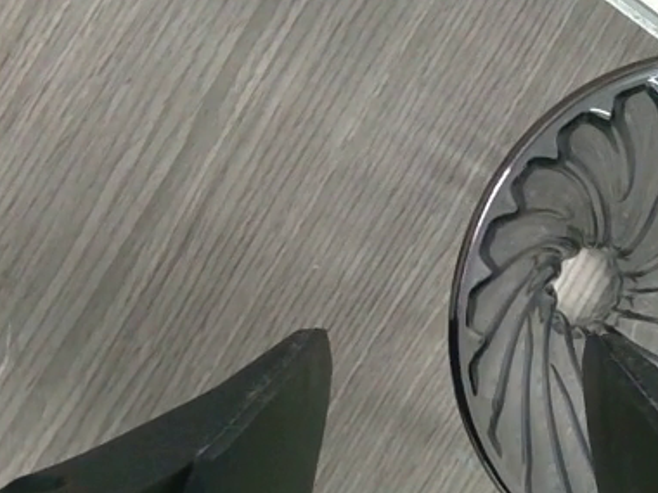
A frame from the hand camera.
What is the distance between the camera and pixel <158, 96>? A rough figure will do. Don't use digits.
two hundred nineteen millimetres
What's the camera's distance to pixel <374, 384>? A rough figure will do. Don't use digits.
two hundred twenty-four millimetres
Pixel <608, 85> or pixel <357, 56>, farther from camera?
pixel <357, 56>
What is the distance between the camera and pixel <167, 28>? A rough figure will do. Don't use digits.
two hundred seventeen millimetres
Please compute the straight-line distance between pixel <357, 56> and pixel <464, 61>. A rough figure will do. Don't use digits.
thirty-one millimetres
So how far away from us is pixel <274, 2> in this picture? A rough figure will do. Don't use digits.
two hundred seventeen millimetres
